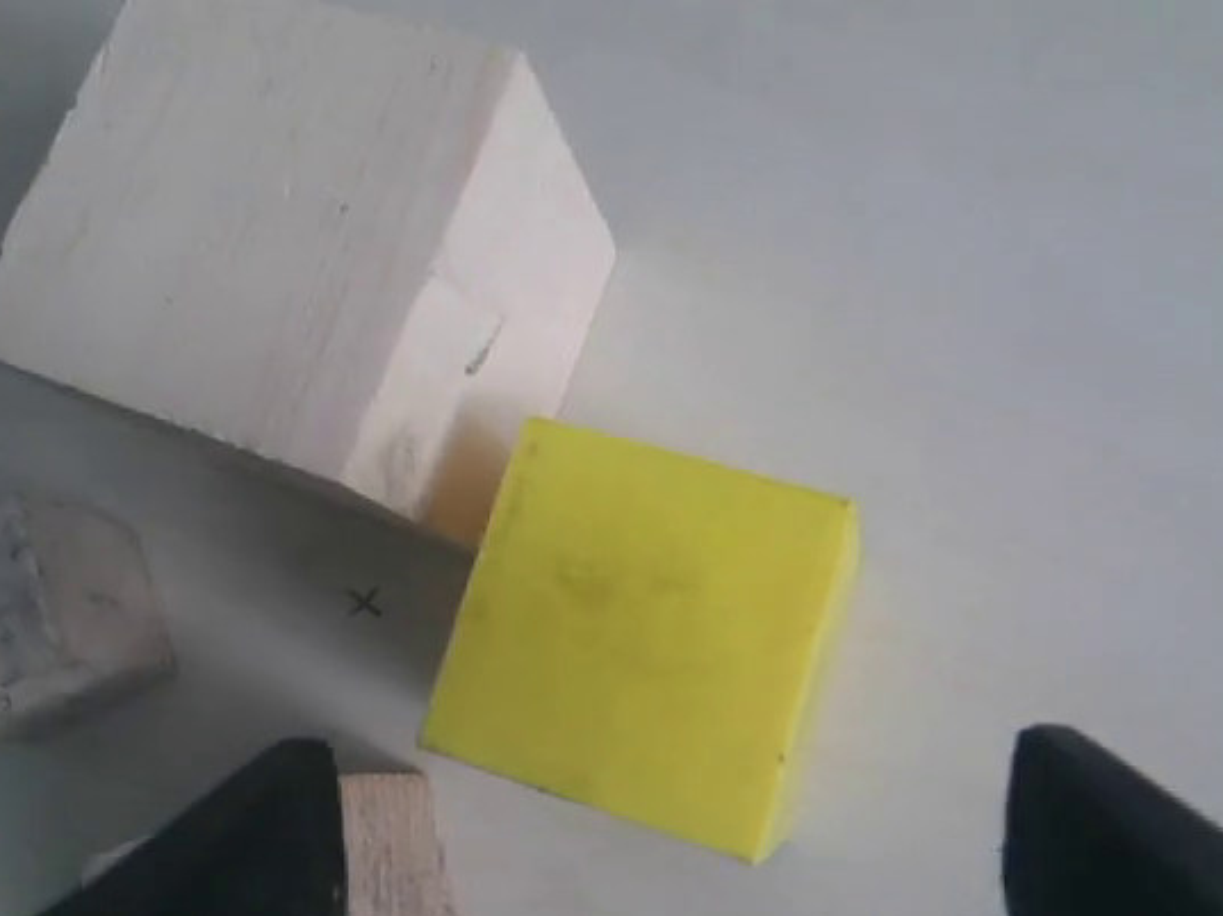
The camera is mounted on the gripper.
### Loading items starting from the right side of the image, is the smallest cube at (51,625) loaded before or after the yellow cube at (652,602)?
after

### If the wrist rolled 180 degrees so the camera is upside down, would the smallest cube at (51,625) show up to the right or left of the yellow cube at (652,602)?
right

